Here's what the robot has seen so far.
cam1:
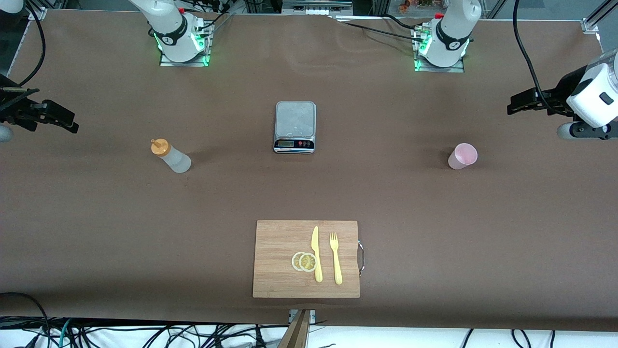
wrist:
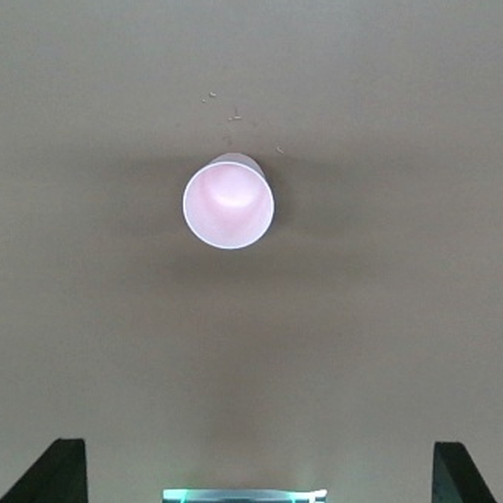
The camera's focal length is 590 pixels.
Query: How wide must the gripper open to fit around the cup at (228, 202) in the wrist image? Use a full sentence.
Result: Edge to edge, the cup at (228, 202) in the wrist image spans 8.0 cm.
